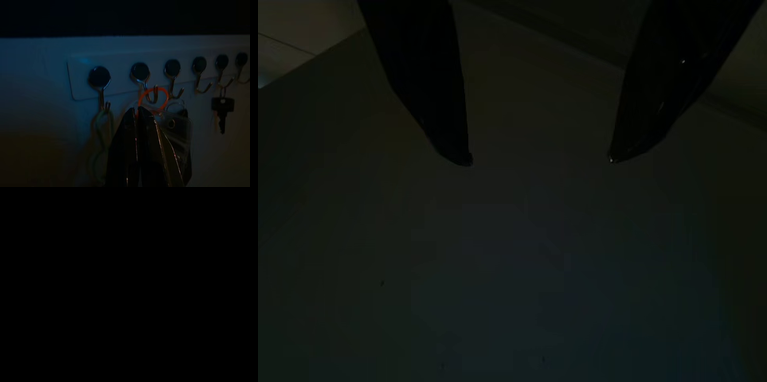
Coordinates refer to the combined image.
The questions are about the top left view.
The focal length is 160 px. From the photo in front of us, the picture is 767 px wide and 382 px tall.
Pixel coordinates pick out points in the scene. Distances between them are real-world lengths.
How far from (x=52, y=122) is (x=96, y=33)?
3.16 inches

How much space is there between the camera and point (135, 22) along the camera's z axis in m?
0.143

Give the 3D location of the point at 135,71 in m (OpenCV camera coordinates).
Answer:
(0.010, -0.021, 0.146)

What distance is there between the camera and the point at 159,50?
15.7 cm

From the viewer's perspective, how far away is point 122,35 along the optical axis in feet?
0.455

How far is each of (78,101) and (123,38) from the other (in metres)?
0.067

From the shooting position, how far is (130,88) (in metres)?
0.147

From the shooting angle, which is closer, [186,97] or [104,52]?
[104,52]

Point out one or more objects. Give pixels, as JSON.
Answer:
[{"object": "clear tag", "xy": [174, 121]}]

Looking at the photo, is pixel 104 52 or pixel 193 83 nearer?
pixel 104 52

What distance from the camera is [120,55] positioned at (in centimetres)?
13.9

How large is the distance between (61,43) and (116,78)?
52 millimetres

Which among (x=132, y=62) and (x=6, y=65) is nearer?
(x=6, y=65)

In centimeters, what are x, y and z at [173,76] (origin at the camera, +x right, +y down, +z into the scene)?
(5.1, -1.9, 16.6)

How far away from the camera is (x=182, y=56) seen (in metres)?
0.170

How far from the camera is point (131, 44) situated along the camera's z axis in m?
0.144

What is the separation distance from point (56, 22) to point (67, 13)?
0.011 metres

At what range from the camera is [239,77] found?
0.711 feet
